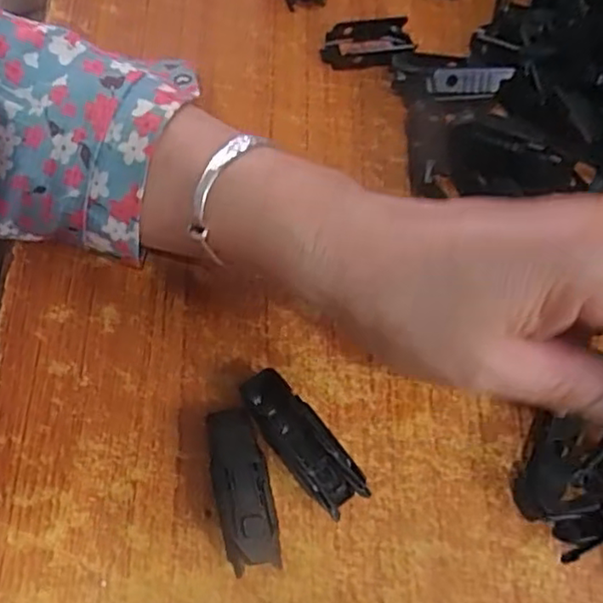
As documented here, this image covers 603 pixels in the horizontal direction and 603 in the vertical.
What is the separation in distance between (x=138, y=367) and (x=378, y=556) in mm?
132

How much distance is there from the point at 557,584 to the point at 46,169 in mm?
272

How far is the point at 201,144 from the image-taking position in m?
0.247

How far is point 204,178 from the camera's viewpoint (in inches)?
9.61

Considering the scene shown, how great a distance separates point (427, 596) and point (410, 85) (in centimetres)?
25.7

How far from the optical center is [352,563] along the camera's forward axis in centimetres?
26.5

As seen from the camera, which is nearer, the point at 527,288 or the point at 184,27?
the point at 527,288

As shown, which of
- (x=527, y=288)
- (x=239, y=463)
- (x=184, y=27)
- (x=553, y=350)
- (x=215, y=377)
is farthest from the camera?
(x=184, y=27)

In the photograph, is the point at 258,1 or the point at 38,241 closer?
the point at 38,241

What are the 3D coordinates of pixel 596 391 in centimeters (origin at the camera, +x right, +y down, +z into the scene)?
(9.6, 3.2, 23.4)

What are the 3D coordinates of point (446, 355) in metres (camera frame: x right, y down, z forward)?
(0.045, 0.019, 0.221)

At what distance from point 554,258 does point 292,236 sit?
82 millimetres

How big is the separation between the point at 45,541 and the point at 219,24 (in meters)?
0.295

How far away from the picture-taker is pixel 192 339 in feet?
0.960

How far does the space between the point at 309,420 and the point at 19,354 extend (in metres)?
0.133

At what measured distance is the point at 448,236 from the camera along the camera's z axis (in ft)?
0.730

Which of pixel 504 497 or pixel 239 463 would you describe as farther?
pixel 504 497

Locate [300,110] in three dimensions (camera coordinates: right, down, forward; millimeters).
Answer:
(-4, -102, 362)

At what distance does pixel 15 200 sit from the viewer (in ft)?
0.843

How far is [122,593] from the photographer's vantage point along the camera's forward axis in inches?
9.48

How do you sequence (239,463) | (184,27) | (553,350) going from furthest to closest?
1. (184,27)
2. (239,463)
3. (553,350)

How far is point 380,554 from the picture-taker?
0.269m

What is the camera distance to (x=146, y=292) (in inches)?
11.74
